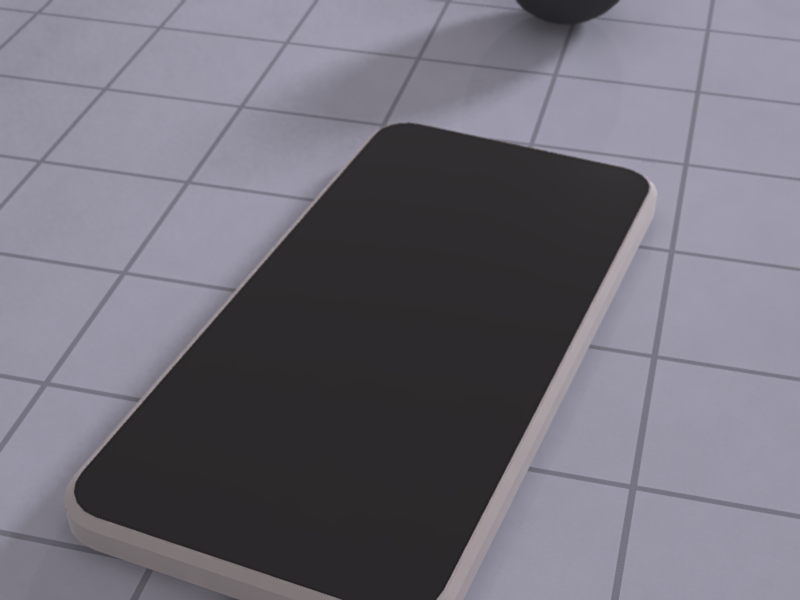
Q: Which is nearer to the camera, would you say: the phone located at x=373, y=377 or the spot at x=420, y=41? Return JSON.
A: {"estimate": "phone located at x=373, y=377"}
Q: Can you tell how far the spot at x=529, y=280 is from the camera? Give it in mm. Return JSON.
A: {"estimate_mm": 305}
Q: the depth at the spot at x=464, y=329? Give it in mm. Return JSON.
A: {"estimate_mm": 290}
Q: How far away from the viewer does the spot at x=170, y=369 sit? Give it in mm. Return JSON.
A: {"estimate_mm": 280}
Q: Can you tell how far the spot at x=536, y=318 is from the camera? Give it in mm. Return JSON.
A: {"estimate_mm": 294}
